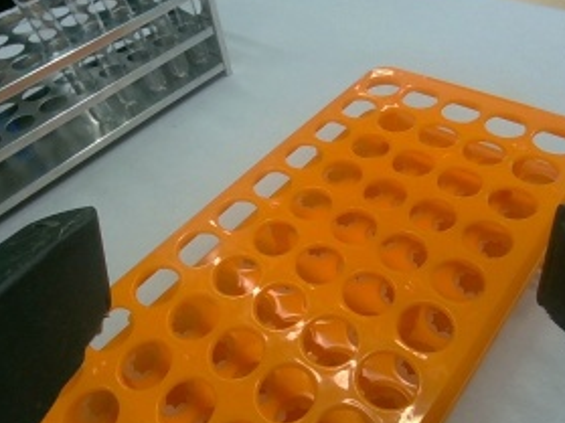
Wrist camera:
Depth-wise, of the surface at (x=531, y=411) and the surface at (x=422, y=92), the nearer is the surface at (x=531, y=411).
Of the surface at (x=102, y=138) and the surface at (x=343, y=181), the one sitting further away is the surface at (x=102, y=138).
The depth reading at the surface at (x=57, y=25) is 288 mm.
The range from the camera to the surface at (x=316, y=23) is 402 mm.
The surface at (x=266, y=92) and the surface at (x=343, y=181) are 161 mm apart.
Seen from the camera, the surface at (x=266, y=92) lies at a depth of 338 mm.
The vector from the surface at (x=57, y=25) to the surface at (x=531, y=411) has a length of 335 mm.
